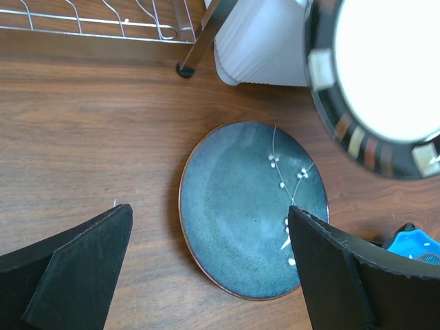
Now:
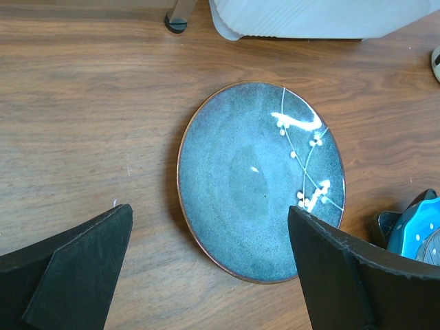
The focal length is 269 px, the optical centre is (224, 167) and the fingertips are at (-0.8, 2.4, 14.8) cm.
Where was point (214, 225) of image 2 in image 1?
[209, 243]
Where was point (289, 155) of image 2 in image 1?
[279, 185]
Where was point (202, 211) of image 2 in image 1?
[199, 230]
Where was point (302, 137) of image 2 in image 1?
[290, 169]
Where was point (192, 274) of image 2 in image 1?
[186, 288]
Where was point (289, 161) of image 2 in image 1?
[278, 191]
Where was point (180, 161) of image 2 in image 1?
[182, 184]
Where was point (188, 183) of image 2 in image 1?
[187, 204]
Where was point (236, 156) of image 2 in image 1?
[231, 183]
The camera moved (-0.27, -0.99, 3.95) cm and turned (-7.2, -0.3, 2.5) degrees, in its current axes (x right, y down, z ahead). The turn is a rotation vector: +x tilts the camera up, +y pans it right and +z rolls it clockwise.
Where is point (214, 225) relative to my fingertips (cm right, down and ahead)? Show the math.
Match in image 1: (209, 243)
Lens distortion: small
Corrected for the turn = (209, 243) rotated by (7.2, 0.3, -2.5) degrees = (213, 208)
Shift in y = 208 - 225 = -17 px
Pixels from centre = 208 - 167 = 41 px
Depth = (focal length * move down - pixels from centre * move ahead) / shift = (269 * (-0.99) - 41 * 3.95) / (-17) = (-266.31 - 161.95) / (-17) = -428.26 / (-17) = 25.2 cm
Right of the camera = (x - centre x) * depth / focal length = (214 - 224) * 25.2 / 269 = -0.9 cm
Down from the camera = (y - centre y) * depth / focal length = (225 - 167) * 25.2 / 269 = 5.4 cm
Offset = (right, down, depth) - fingertips = (-0.9, 5.4, 25.2) - (-0.8, 2.4, 14.8) = (-0.1, 3.0, 10.4) cm
Would the fingertips close on that exact spot? no
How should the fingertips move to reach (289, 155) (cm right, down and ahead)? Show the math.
Match in image 1: (279, 185)
Lens distortion: small
Corrected for the turn = (279, 185) rotated by (7.2, 0.3, -2.5) degrees = (280, 149)
Shift in x = 280 - 289 = -9 px, too small to triangulate
Estimated depth ≈ 31.4 cm
Right of the camera = (x - centre x) * depth / focal length = (289 - 224) * 31.4 / 269 = 7.6 cm
Down from the camera = (y - centre y) * depth / focal length = (155 - 167) * 31.4 / 269 = -1.4 cm
Offset = (right, down, depth) - fingertips = (7.6, -1.4, 31.4) - (-0.8, 2.4, 14.8) = (8.4, -3.8, 16.6) cm
Would the fingertips close on that exact spot? no
